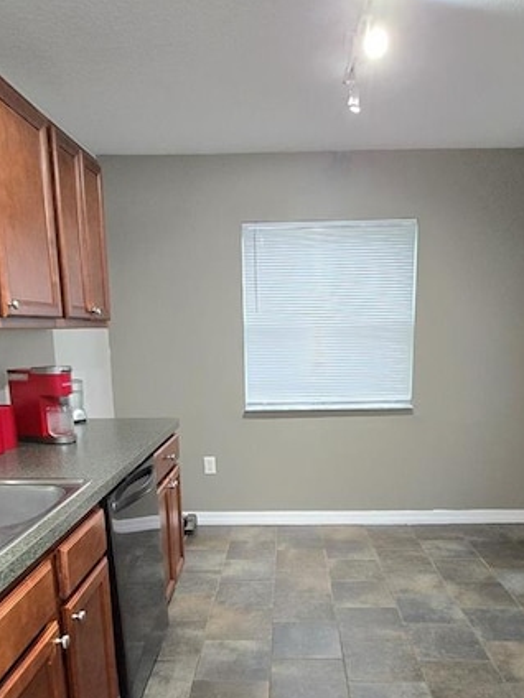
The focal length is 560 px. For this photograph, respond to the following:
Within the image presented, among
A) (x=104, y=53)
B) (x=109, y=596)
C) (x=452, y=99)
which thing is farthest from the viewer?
(x=452, y=99)

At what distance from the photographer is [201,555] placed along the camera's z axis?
11.0 feet

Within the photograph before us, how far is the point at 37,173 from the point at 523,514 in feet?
11.9

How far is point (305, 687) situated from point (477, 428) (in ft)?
7.86

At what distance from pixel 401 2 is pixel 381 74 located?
0.52 m

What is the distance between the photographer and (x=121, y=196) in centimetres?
388

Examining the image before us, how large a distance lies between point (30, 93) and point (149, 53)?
0.74m

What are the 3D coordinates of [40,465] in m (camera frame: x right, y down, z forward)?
(-0.80, 0.44, 1.96)

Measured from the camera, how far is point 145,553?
2.07m

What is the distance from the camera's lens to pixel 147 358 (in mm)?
3907

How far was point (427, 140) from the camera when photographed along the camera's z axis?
3.67m

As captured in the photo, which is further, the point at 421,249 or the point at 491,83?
the point at 421,249

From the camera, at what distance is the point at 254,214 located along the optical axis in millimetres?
3862

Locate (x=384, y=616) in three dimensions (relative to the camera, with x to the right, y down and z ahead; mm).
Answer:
(606, 1332, 2539)

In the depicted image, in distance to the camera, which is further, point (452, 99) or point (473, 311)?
point (473, 311)

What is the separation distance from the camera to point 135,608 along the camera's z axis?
6.28ft

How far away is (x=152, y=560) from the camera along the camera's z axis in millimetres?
2156

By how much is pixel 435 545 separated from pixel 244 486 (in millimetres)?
1368

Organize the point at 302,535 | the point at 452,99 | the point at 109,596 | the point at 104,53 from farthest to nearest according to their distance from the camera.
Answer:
1. the point at 302,535
2. the point at 452,99
3. the point at 104,53
4. the point at 109,596

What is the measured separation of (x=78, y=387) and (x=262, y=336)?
4.77 ft

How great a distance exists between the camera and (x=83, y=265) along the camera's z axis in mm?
2712

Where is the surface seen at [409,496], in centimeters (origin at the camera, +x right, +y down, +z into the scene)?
(106, 109, 387)

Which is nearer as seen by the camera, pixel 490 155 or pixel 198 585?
pixel 198 585
